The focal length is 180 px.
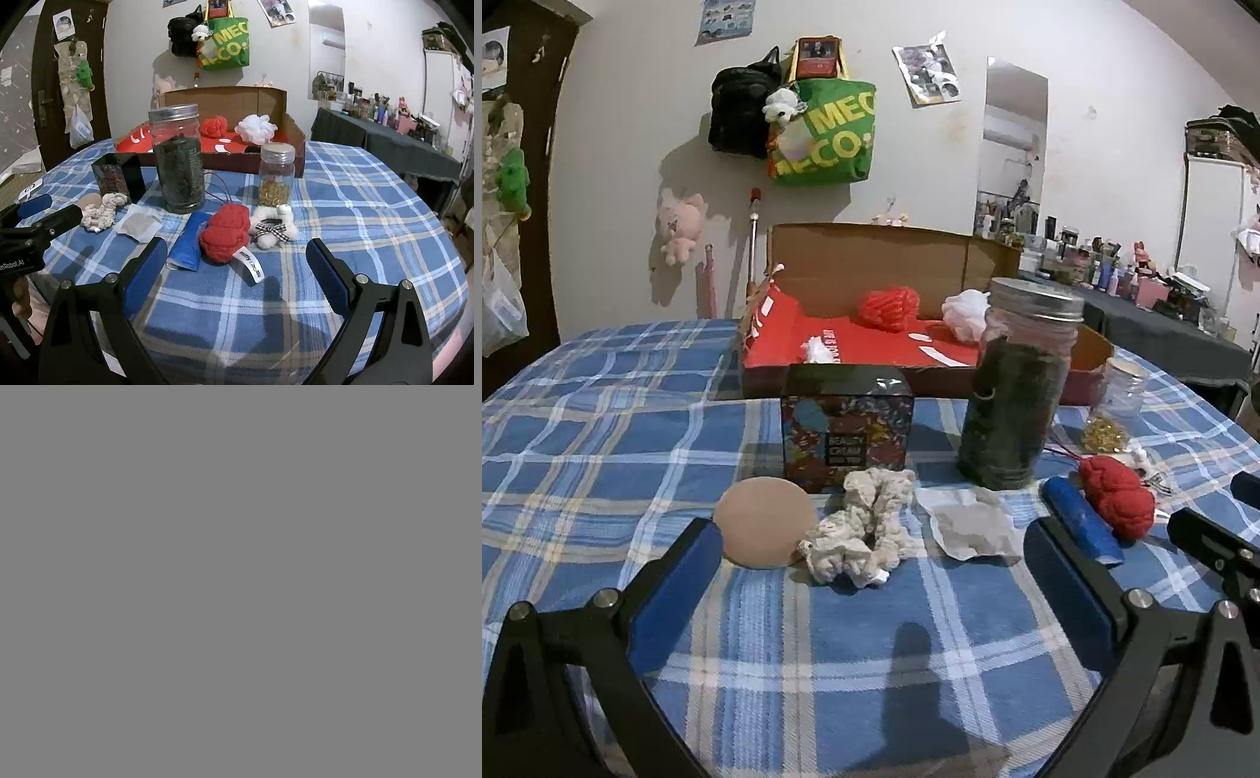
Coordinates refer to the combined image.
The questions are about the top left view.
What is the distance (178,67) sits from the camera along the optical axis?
112.6 centimetres

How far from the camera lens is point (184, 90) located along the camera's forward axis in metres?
0.47

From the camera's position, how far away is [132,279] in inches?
2.53

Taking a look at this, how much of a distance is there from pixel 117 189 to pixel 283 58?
4.398 feet

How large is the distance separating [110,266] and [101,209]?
0.09 m

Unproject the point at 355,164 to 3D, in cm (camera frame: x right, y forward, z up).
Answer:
(28.1, 36.2, 5.7)

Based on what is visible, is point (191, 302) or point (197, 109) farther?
point (197, 109)

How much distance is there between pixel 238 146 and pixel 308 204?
0.24 meters

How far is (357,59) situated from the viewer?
0.91m

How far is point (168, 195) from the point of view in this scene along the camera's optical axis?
8.37 inches

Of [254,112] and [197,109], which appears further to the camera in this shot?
[254,112]

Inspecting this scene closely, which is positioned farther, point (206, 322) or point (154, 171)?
point (154, 171)

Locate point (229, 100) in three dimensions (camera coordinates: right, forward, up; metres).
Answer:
(-0.015, 0.480, 0.251)

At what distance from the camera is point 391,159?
64.2 cm

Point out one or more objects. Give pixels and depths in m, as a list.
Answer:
- blue tube (191, 239): 0.170 m
- red knitted toy (226, 232): 0.162 m
- white fluffy bow scrunchie (273, 226): 0.187 m

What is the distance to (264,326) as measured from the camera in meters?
0.11

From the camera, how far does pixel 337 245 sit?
0.17m

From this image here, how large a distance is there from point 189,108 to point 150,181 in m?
0.17
